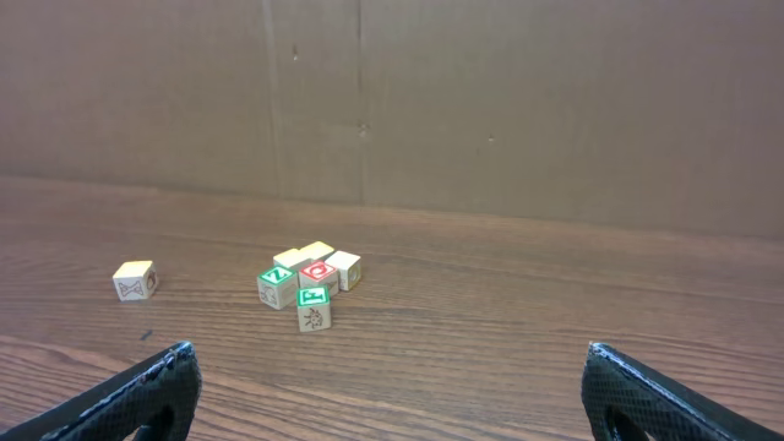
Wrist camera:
The gap from the gripper tips to the red-marked cube located at <320, 273> is around 331mm.
The lateral move that lines the hand up with the green-marked cube located at <278, 281> is 113mm to the left.
From the end effector fingertips to the block located at <135, 277> it is 414mm.
